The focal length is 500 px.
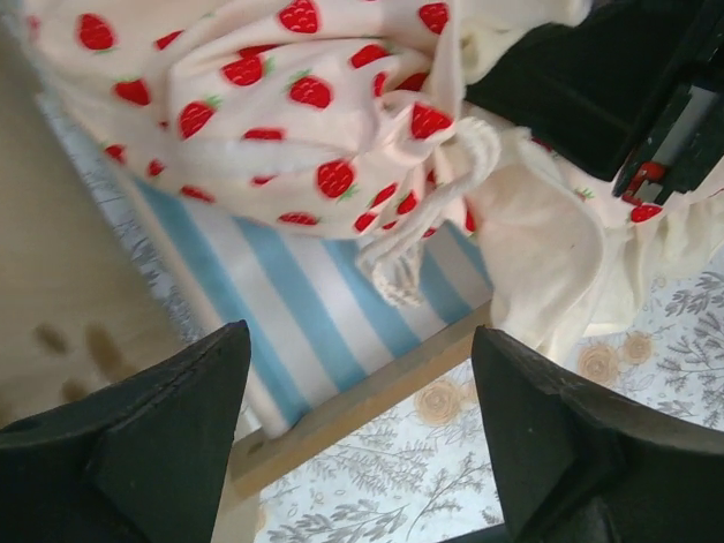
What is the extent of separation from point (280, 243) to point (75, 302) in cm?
11.9

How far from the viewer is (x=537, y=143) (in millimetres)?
201

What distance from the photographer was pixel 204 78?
0.19 m

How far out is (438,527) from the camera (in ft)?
1.32

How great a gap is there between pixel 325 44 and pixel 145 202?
0.14m

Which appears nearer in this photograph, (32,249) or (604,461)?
(604,461)

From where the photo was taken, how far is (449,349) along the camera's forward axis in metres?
0.28

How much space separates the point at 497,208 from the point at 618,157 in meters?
0.07

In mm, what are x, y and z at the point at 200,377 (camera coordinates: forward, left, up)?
(104, 34, -22)

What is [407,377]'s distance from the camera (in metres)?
0.28

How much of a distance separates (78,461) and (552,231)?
204mm

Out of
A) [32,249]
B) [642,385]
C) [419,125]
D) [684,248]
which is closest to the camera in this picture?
[419,125]

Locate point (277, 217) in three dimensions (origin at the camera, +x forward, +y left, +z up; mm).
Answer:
(211, 36, 23)

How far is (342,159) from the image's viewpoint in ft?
0.61

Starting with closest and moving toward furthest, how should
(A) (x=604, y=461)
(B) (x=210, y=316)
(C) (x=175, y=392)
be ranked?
(A) (x=604, y=461)
(C) (x=175, y=392)
(B) (x=210, y=316)

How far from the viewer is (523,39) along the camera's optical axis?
0.18 metres

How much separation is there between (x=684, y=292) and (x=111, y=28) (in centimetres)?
48.0

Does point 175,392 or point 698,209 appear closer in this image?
point 175,392

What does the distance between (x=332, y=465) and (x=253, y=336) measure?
0.16 metres

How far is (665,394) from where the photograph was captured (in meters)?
0.44

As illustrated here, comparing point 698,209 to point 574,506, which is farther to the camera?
point 698,209

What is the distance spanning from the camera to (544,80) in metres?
0.18

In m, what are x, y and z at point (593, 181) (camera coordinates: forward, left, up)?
(0.223, -0.105, 0.041)
